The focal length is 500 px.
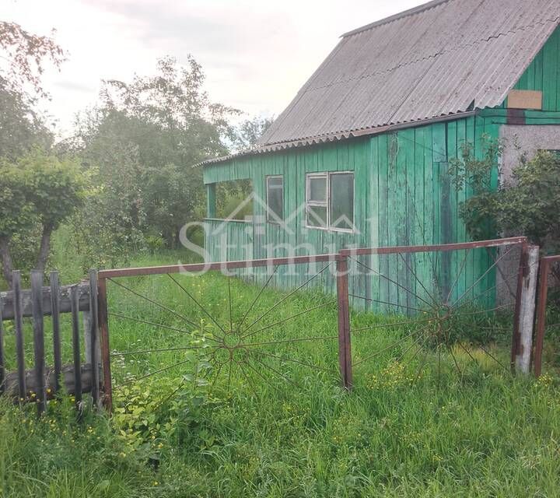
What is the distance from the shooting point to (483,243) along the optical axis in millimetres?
4758

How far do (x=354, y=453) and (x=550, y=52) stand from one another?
646cm

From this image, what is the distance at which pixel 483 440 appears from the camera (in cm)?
357

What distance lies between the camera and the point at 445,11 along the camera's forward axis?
9922mm

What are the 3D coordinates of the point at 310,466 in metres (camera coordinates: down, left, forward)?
(1.43, -0.20, 3.28)

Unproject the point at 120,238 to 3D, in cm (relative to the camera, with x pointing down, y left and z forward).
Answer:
(-25, 381, 1189)

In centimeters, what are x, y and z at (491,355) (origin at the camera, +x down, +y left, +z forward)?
(104, -206, 484)

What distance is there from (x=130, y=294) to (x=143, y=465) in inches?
192

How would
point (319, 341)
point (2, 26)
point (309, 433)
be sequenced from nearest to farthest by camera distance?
1. point (309, 433)
2. point (319, 341)
3. point (2, 26)

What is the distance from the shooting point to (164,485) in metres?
3.02

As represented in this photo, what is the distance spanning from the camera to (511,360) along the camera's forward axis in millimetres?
4898

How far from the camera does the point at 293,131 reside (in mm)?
10984

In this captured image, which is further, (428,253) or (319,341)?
(428,253)

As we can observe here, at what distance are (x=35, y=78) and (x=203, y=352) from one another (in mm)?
10650

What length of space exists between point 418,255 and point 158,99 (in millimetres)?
14048

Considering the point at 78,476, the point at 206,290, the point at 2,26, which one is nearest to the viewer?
the point at 78,476

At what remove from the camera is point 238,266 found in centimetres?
404

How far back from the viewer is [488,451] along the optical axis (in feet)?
11.5

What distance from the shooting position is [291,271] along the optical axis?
957cm

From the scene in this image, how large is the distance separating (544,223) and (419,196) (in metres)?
1.65

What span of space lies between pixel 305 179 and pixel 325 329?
3.73 metres

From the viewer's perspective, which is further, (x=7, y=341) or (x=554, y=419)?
(x=7, y=341)

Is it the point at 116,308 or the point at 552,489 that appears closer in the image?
the point at 552,489
